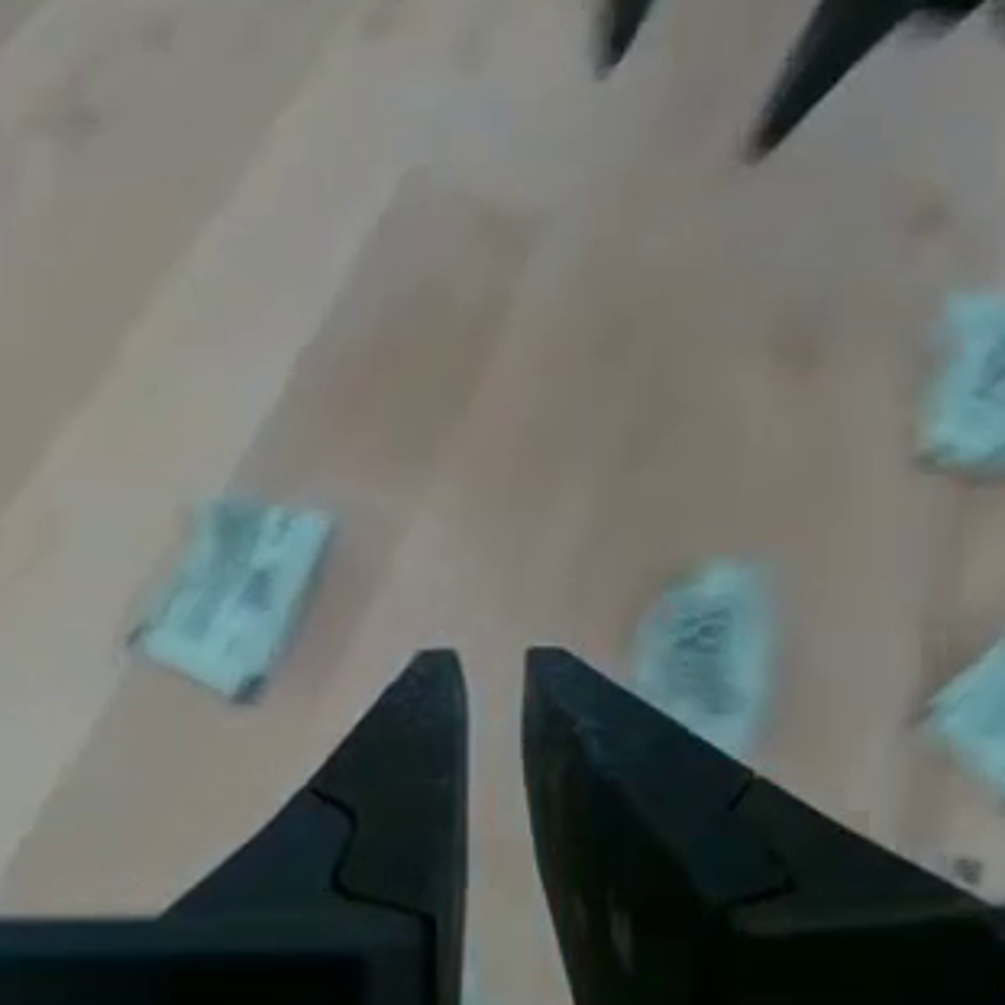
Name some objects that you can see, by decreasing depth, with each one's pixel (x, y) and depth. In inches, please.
light green packet: [706, 647]; 10.3 in
light green packet: [231, 609]; 10.0 in

